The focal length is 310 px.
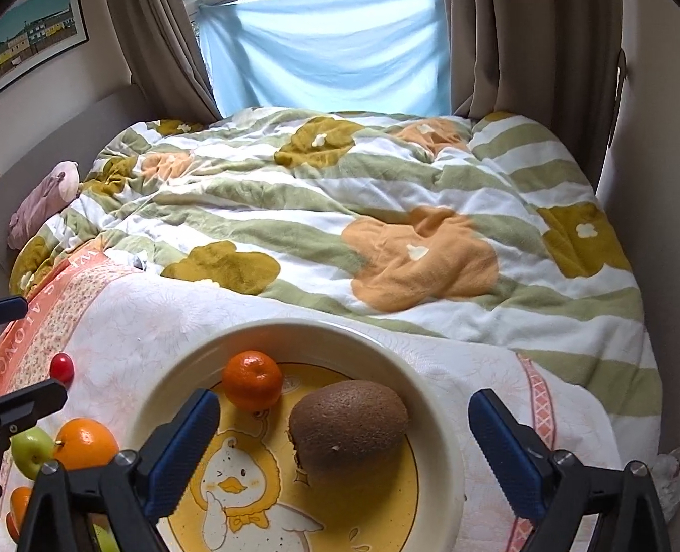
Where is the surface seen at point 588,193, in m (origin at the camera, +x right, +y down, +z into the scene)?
(0.591, -0.217, 0.545)

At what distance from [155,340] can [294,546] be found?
20.4cm

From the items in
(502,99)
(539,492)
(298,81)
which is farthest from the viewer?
(298,81)

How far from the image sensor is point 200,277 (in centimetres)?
56.4

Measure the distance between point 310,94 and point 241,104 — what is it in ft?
1.291

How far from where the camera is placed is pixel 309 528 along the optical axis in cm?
12.6

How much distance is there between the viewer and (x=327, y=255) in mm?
532

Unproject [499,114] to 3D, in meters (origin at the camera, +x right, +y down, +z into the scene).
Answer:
(0.482, -0.510, 0.766)

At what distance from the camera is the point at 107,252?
2.365 feet

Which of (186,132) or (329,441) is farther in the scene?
(186,132)

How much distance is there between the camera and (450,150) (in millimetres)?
756

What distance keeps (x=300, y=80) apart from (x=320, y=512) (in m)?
1.480

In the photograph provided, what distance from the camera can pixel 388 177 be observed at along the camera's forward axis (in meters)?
0.622

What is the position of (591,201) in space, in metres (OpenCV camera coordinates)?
(0.579, -0.191, 0.528)

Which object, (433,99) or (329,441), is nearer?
(329,441)

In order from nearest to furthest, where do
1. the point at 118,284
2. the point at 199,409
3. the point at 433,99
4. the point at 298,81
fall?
the point at 199,409
the point at 118,284
the point at 433,99
the point at 298,81

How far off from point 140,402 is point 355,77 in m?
1.353

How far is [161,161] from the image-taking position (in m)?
0.926

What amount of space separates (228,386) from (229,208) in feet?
2.080

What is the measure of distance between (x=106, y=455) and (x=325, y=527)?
155mm

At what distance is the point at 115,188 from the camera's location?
0.867 m

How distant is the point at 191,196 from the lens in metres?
0.753

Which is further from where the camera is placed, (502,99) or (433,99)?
(433,99)
